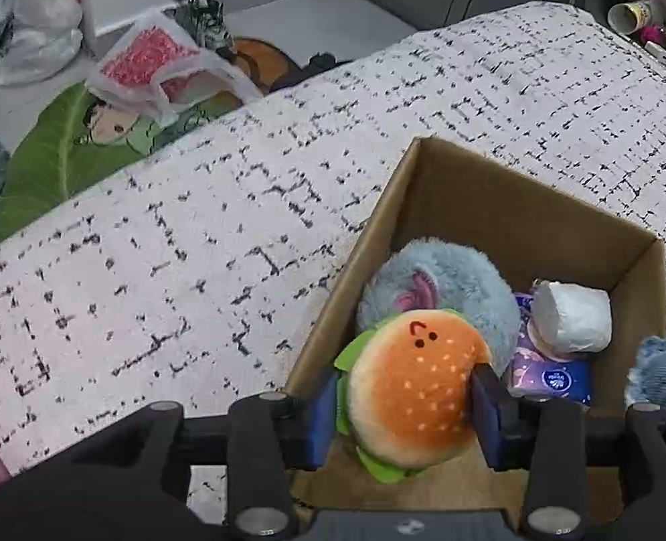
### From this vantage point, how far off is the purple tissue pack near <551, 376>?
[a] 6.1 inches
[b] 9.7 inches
[b] 9.7 inches

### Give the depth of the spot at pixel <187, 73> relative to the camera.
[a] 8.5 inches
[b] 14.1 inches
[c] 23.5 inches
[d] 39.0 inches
[d] 39.0 inches

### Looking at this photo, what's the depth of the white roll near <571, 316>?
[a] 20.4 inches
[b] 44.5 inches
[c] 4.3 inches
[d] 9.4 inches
[d] 9.4 inches

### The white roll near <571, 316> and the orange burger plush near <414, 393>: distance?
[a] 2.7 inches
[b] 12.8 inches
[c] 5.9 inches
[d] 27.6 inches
[c] 5.9 inches

